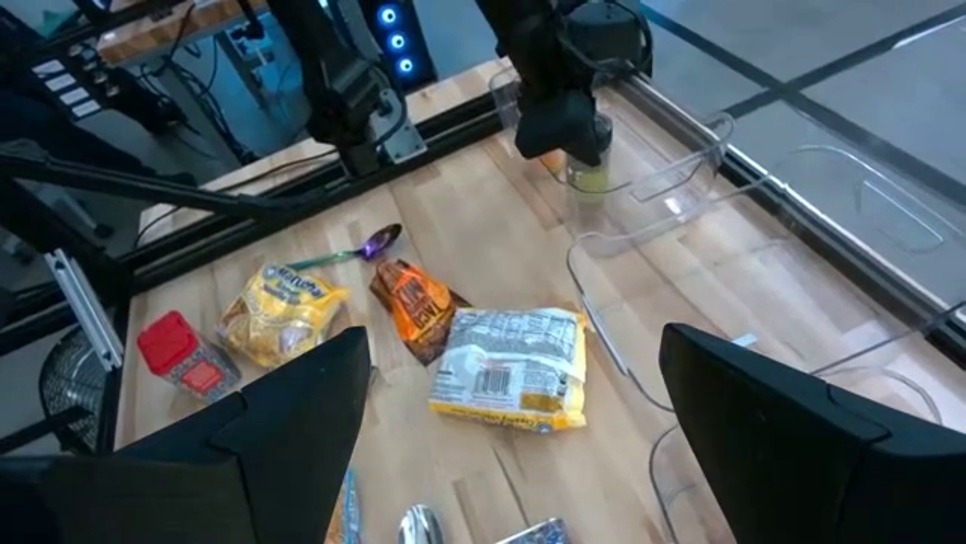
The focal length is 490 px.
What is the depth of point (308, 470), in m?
0.08
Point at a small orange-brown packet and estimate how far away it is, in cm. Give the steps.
Location: (414, 295)
Endpoints: (397, 326), (433, 278)
Apparent size = √((433 − 397)² + (326 − 278)²) = 60 px
Actual size ≈ 6.4 cm
Depth = focal length × actual size / apparent size = 490 × 6.4 / 60 = 52.3 cm
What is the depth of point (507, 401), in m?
0.41
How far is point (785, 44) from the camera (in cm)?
201.6
